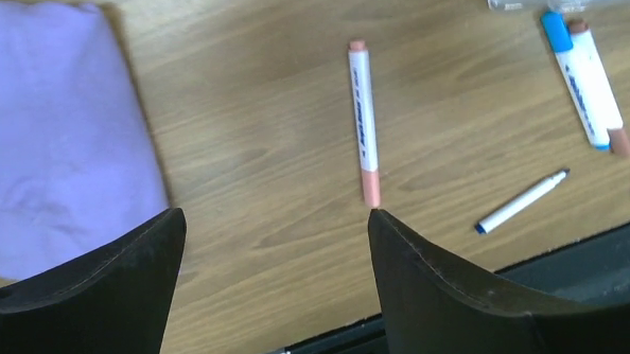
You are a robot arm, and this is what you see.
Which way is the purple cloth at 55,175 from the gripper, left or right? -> left
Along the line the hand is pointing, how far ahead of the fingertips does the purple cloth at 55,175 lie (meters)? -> around 0.077 metres
